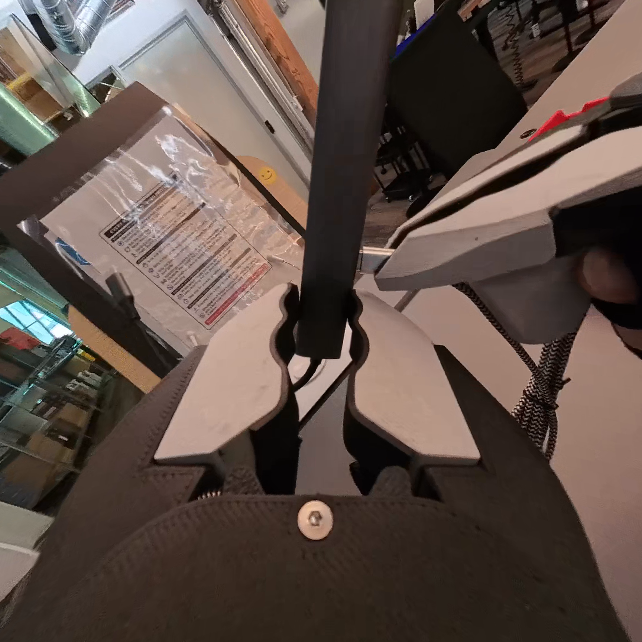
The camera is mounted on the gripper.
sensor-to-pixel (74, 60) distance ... 2.69 m
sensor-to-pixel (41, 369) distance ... 3.79 m
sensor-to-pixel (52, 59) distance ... 2.07 m
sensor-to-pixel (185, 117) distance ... 0.39 m
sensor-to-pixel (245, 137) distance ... 3.67 m
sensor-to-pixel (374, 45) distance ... 0.09 m
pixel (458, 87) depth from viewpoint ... 0.87 m
